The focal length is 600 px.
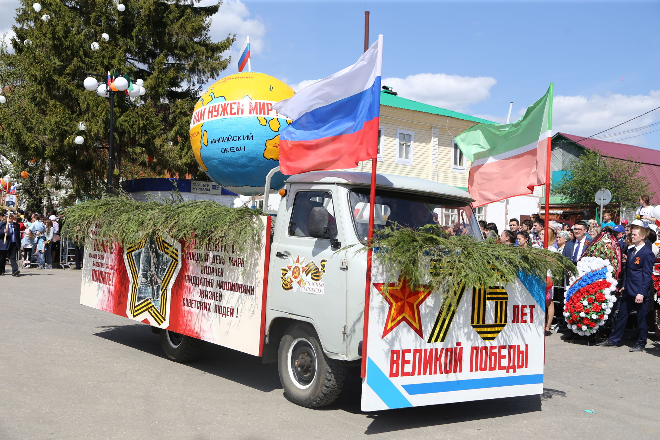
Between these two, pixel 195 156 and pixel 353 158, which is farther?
pixel 195 156

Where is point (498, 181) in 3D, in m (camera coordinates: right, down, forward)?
(2.09, -0.48, 7.37)

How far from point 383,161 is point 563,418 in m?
23.1

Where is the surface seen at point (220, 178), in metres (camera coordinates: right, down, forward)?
(-1.37, -0.51, 7.48)

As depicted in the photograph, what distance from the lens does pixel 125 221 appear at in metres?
7.43

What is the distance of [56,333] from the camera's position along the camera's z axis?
351 inches

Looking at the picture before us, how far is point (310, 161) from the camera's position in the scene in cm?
586

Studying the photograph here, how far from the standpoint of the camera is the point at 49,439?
14.6ft

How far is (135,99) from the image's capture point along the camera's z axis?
77.6ft

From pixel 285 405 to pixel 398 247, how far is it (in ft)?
6.54

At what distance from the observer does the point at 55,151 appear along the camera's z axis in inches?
890

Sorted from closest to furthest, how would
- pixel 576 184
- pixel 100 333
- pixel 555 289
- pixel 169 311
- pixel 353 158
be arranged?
1. pixel 353 158
2. pixel 169 311
3. pixel 100 333
4. pixel 555 289
5. pixel 576 184

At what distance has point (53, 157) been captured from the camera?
22984mm

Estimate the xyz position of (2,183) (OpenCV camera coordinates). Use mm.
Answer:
(-15670, -1734, 28531)

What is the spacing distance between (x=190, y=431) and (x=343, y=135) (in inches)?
114

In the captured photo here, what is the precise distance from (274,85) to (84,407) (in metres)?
4.21

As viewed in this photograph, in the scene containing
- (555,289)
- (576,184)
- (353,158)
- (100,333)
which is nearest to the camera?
(353,158)

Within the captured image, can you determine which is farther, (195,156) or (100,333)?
(100,333)

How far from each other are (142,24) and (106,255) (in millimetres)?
17975

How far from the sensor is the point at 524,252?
219 inches

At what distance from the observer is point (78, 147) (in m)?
23.2

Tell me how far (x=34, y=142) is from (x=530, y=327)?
2138 cm

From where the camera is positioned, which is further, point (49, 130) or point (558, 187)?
point (558, 187)
